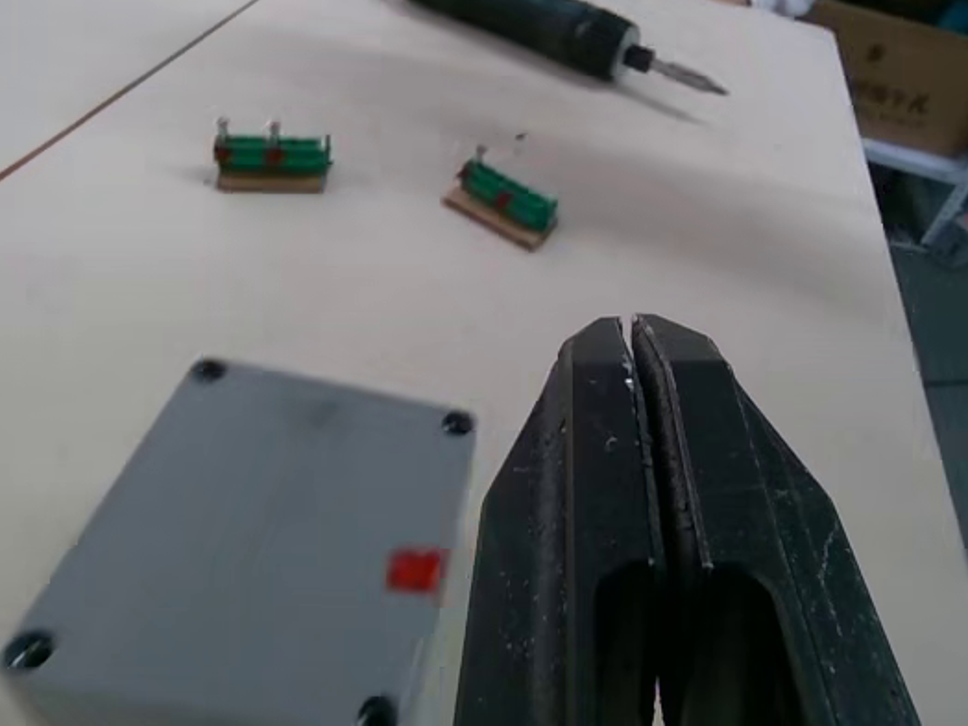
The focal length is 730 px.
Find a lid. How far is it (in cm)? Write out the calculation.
Pixel: (254, 514)
Edges: (84, 531), (438, 605)
Apparent size = sqrt((438 - 84)^2 + (605 - 531)^2) = 362 px
Real size: about 7.1 cm
Distance = focal length * real size / apparent size = 730 * 7.1 / 362 = 14.3 cm
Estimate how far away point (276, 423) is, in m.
0.17
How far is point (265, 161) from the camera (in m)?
0.31
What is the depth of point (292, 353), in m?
0.25
